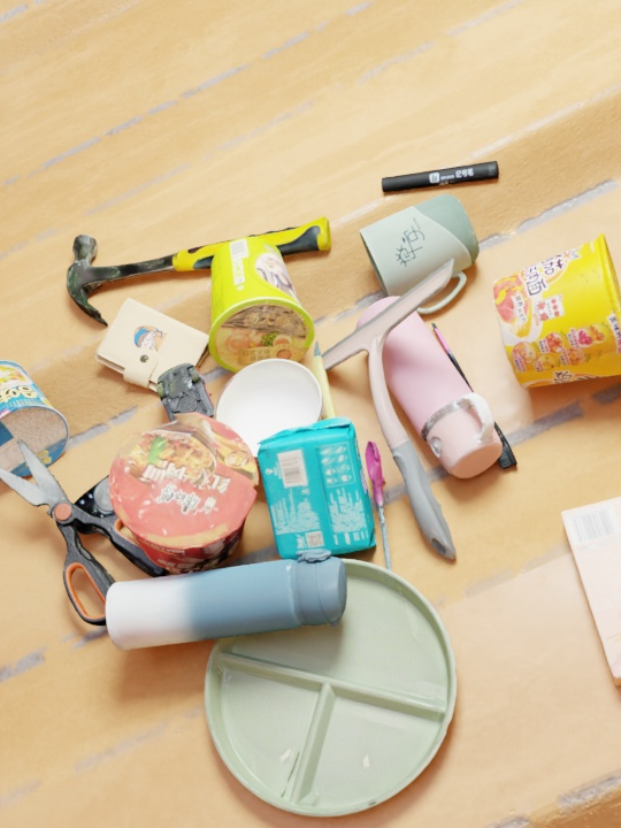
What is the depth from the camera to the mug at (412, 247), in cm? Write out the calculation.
Edges: (376, 275), (476, 234)
Actual size parallel to the image plane ≈ 11.3 cm
Apparent size = √((476 - 376)² + (275 - 234)²) = 108 px
Focal length ≈ 1060 px
Distance = focal length × actual size / apparent size = 1060 × 11.3 / 108 = 110.9 cm
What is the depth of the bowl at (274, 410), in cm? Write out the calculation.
Edges: (216, 420), (311, 369)
Actual size parallel to the image plane ≈ 10.9 cm
Apparent size = √((311 - 216)² + (420 - 369)²) = 108 px
Distance = focal length × actual size / apparent size = 1060 × 10.9 / 108 = 107.0 cm
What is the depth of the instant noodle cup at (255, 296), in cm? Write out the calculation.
Edges: (240, 239), (239, 371)
Actual size parallel to the image plane ≈ 14.2 cm
Apparent size = √((240 - 239)² + (371 - 239)²) = 132 px
Distance = focal length × actual size / apparent size = 1060 × 14.2 / 132 = 114.0 cm
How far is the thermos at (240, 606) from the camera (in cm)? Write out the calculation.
Edges: (105, 616), (347, 585)
Actual size parallel to the image plane ≈ 22.1 cm
Apparent size = √((347 - 105)² + (616 - 585)²) = 244 px
Distance = focal length × actual size / apparent size = 1060 × 22.1 / 244 = 96.0 cm
